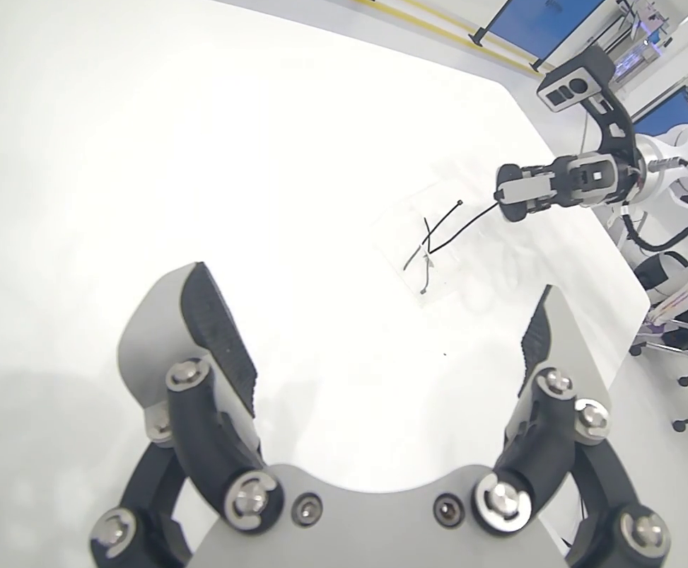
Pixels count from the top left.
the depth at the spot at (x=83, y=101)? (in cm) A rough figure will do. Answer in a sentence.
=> From where the picture was taken, the spot at (x=83, y=101) is about 24 cm away.
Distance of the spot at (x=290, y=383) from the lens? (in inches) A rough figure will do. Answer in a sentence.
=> The spot at (x=290, y=383) appears at a camera distance of 9 in.
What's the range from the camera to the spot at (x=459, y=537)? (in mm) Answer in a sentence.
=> In this image, the depth of the spot at (x=459, y=537) is roughly 52 mm.
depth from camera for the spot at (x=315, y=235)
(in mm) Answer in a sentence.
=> Along the camera's viewing axis, the spot at (x=315, y=235) is 288 mm out.
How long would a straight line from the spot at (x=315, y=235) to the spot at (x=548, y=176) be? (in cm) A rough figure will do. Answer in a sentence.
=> The straight-line distance between the spot at (x=315, y=235) and the spot at (x=548, y=176) is 24 cm.
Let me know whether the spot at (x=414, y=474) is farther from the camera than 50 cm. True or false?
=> false
